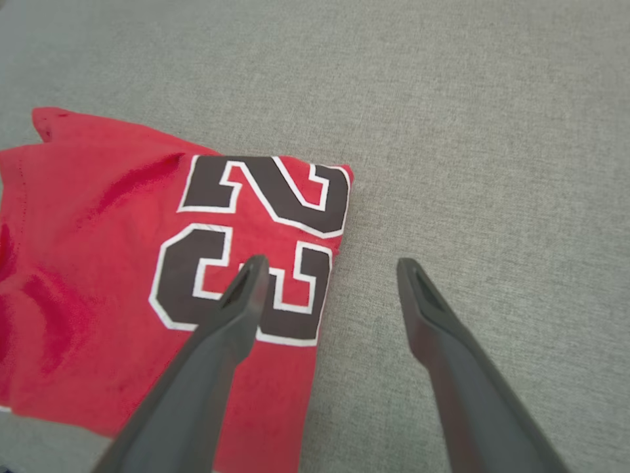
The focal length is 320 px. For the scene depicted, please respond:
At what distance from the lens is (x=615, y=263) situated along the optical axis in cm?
14.8

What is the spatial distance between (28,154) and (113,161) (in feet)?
0.204

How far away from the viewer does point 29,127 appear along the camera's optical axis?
0.268 m

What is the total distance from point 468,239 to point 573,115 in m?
0.106

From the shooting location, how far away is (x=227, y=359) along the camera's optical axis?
2.93 inches

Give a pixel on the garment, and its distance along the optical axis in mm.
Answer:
(97, 263), 160 mm

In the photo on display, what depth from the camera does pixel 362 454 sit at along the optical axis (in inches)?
5.67

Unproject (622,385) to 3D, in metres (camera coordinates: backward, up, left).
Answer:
(-0.131, -0.065, -0.133)

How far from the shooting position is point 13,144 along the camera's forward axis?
26.3 centimetres

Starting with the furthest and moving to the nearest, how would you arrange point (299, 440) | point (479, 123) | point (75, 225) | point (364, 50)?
point (364, 50)
point (479, 123)
point (75, 225)
point (299, 440)

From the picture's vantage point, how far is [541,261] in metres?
0.154

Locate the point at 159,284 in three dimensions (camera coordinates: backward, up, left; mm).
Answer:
(-134, -20, 65)

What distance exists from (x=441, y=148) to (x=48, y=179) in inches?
9.03

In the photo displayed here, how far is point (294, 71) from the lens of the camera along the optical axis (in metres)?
0.233

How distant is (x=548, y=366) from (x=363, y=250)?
99 millimetres

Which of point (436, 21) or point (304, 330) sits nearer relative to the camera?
point (304, 330)

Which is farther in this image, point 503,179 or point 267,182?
point 503,179

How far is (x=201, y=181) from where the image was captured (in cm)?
14.8
